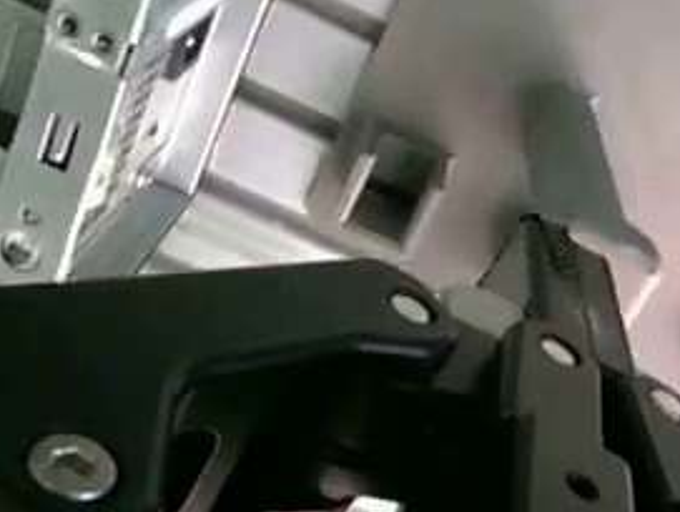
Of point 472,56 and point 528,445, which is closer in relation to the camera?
point 528,445

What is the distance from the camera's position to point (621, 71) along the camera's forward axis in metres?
0.344

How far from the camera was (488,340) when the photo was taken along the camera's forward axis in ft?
0.431

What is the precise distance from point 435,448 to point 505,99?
0.256 meters

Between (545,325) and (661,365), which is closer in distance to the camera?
(545,325)

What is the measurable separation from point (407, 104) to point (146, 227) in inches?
3.95

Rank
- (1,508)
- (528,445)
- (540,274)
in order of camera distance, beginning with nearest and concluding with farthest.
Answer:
(1,508) → (528,445) → (540,274)

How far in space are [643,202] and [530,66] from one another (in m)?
0.065

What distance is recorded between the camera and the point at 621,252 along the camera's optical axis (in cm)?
22.6

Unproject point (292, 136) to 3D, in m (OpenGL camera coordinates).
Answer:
(-0.016, 0.043, -0.378)

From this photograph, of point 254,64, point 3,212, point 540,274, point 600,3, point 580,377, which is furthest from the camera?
point 254,64

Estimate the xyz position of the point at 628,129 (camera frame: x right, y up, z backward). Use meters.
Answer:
(0.103, 0.045, -0.351)

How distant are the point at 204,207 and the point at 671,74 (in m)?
0.180

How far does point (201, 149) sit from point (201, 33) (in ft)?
0.169

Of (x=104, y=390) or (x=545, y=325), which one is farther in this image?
(x=545, y=325)

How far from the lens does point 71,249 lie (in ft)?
0.719

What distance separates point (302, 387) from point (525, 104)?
0.265 metres

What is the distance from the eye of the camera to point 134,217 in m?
0.348

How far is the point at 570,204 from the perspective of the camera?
24.4cm

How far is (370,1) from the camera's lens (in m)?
0.355

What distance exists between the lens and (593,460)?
0.099 metres

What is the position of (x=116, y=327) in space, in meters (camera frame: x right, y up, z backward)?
(-0.020, -0.007, -0.096)

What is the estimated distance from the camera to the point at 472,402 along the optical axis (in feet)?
0.385
